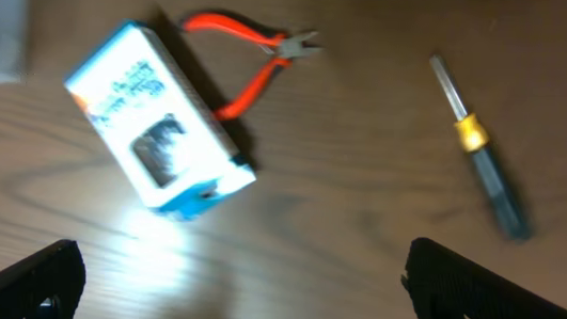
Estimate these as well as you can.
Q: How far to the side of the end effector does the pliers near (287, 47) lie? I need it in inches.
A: right: 1.4 in
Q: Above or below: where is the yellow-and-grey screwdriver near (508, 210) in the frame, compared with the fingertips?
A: above
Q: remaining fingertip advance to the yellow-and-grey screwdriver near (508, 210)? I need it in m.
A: 0.134 m
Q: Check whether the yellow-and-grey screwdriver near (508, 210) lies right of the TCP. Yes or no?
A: yes
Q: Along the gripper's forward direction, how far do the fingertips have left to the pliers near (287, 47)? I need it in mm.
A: 190 mm
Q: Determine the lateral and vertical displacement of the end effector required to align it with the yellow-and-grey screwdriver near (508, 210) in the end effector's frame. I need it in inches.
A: right: 7.6 in, down: 3.1 in
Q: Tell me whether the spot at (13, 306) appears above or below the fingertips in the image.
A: below
